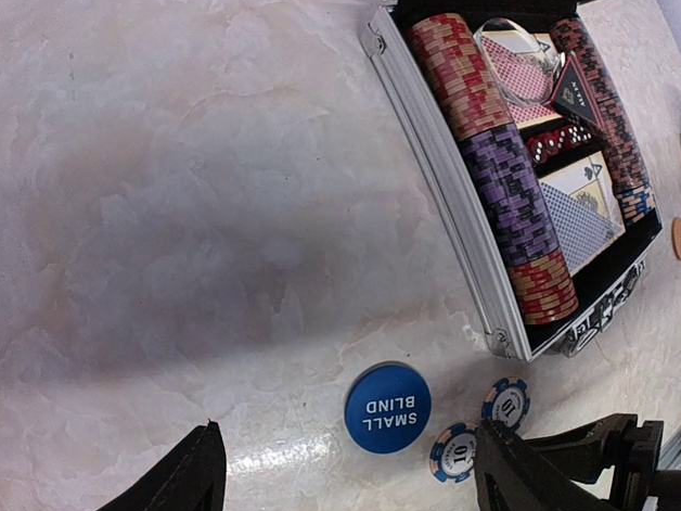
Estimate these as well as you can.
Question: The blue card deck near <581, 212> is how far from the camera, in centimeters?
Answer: The blue card deck near <581, 212> sits about 21.5 centimeters away.

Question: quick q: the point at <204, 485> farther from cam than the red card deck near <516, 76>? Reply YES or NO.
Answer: NO

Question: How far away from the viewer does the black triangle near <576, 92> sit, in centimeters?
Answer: 21.8 centimeters from the camera.

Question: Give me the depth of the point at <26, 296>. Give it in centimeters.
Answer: 13.7 centimeters, roughly.

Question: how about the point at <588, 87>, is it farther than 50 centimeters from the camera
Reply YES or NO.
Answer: NO

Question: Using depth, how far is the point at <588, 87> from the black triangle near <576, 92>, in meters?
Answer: About 0.020 meters, straight-line.

